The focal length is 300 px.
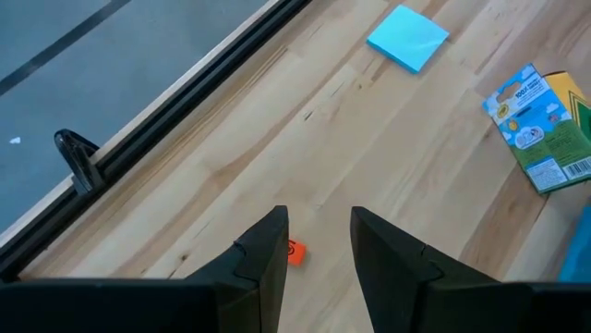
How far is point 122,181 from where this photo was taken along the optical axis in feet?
1.062

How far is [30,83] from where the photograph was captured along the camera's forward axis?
57.47 inches

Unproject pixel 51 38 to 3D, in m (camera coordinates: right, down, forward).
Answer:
(-1.295, -0.688, 1.555)

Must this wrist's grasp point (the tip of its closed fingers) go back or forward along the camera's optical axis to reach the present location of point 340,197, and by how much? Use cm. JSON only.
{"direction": "forward", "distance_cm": 21.0}

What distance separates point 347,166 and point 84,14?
1.958 m

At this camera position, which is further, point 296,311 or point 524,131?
point 524,131

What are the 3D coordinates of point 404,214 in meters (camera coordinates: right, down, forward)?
(0.112, 0.047, 0.313)

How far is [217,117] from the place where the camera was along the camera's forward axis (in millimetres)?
350

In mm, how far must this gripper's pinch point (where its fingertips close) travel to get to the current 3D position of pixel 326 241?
202

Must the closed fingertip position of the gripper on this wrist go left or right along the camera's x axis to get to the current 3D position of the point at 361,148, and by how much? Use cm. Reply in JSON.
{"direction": "right", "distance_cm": 6.2}

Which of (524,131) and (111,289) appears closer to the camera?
(111,289)

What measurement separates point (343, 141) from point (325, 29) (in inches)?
6.46

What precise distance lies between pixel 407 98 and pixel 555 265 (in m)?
0.229

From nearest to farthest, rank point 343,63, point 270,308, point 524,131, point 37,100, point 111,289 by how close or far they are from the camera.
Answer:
point 111,289
point 270,308
point 524,131
point 343,63
point 37,100

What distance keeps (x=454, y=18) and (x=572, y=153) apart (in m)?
0.231

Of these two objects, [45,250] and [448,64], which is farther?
[448,64]

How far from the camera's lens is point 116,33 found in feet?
5.141

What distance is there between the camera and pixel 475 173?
0.328 m

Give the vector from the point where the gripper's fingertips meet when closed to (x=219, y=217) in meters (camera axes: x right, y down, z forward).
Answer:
(-0.092, 0.031, 0.202)

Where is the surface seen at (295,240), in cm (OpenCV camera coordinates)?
(-0.3, 7.1, 30.4)

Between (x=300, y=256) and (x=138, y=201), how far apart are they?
18.1cm

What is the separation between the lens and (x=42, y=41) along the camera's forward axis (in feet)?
5.078

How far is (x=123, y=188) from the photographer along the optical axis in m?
0.321

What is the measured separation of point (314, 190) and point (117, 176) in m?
0.213

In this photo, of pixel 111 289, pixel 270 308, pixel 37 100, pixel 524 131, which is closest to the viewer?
pixel 111 289

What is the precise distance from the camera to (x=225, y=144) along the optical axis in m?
0.339

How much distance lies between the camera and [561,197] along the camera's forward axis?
31.9 centimetres
